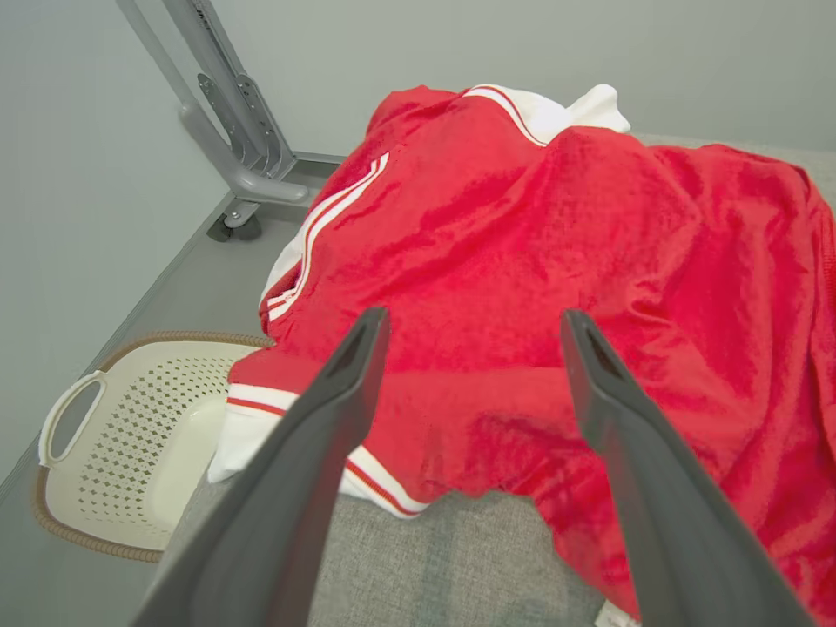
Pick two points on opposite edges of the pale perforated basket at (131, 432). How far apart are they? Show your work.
Physical size ~ 23.8 cm
Edges: (74, 542), (183, 333)
Apparent size = sqrt((183 - 74)**2 + (542 - 333)**2) = 236 px
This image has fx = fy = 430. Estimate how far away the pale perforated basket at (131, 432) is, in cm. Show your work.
Depth = focal length * physical size / apparent size = 430 * 23.8 / 236 = 43.4 cm
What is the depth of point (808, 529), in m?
0.146
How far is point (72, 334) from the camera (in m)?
0.579
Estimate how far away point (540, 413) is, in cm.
15.8
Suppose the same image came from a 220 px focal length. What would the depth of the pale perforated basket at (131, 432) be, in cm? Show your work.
Depth = focal length * physical size / apparent size = 220 * 23.8 / 236 = 22.2 cm
